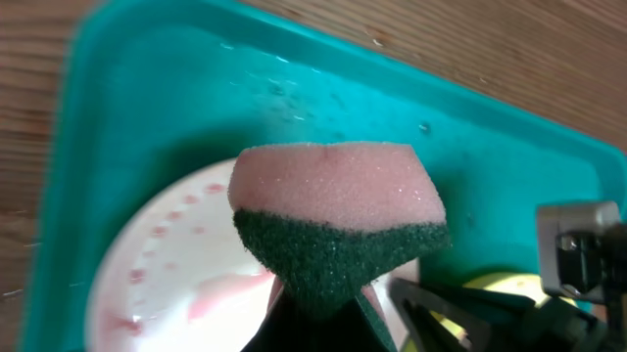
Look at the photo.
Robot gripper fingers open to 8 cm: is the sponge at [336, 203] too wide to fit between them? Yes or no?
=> No.
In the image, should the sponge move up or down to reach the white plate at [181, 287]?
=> Down.
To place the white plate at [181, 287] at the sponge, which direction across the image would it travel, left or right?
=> Right.
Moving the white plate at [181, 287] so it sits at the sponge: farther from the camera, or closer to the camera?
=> Closer.
